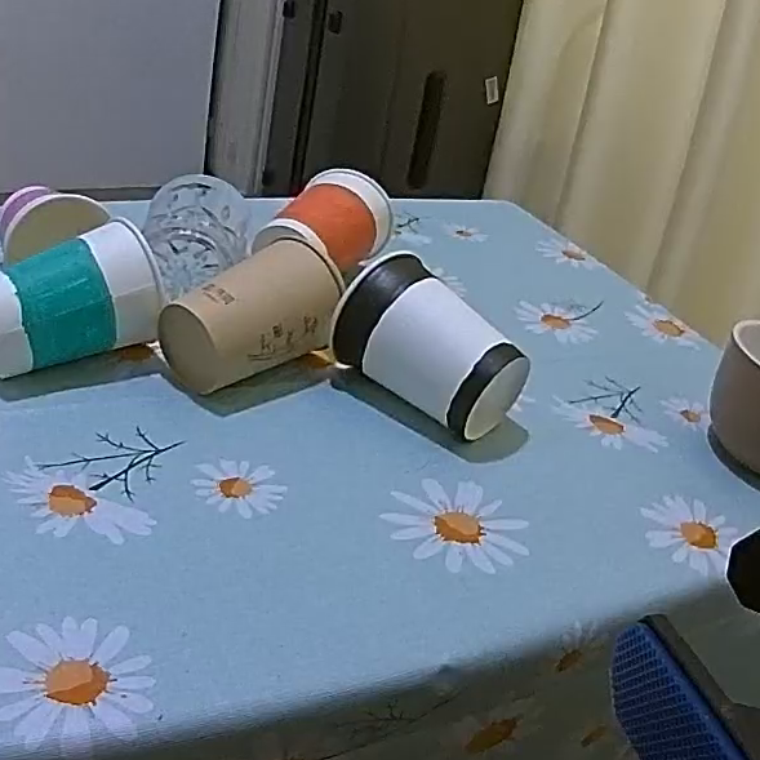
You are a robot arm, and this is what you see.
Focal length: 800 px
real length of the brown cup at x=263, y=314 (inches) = 4.1
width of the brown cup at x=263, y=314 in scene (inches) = 2.2
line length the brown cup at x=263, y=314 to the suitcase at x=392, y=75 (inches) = 41.2
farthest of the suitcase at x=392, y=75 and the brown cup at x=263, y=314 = suitcase
